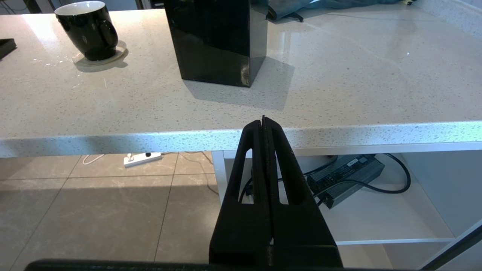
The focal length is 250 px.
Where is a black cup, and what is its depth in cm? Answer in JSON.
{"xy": [90, 30], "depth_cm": 45.0}
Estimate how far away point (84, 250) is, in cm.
103.5
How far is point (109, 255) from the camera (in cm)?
102.7
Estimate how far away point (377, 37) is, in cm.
51.4
